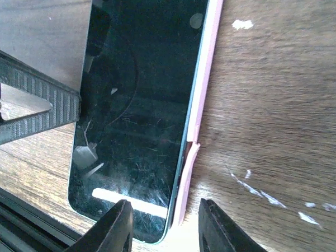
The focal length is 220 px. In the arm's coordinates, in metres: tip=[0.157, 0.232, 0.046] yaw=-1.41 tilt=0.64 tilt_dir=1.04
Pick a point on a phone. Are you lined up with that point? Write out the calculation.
Phone: pixel (141, 101)
Spot straight below the gripper: (187, 197)
Gap right in the picture ≈ -0.025 m
Gap up in the picture ≈ 0.052 m
Picture right, in the arm's axes = (cos(yaw), sin(yaw)) = (cos(-1.41), sin(-1.41)) = (0.160, -0.987)
Picture up, in the arm's axes = (-sin(yaw), cos(yaw)) = (0.987, 0.160)
Move = gap right · picture right + gap up · picture up = -0.025 · (0.160, -0.987) + 0.052 · (0.987, 0.160) = (0.047, 0.033) m
Goal = tip + move = (0.157, 0.232) + (0.047, 0.033) = (0.204, 0.265) m
Length of the move = √(0.047² + 0.033²) = 0.057 m
Lined up (within 0.02 m)? 0.057 ≥ 0.02, so no
